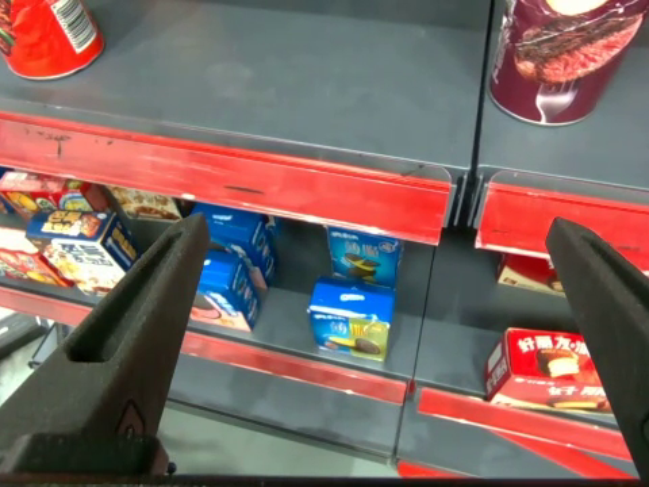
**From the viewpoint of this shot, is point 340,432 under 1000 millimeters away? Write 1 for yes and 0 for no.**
1

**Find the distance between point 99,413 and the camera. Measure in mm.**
70 millimeters.

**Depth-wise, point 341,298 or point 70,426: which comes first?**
Point 70,426.

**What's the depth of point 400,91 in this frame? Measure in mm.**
272 millimeters.

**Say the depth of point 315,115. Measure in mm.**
265 millimeters.

